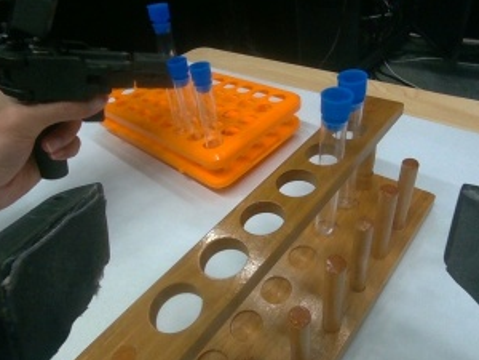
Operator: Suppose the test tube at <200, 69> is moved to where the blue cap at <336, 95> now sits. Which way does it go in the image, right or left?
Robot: Right.
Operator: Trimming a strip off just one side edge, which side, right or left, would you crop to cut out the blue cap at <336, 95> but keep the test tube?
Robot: Right.
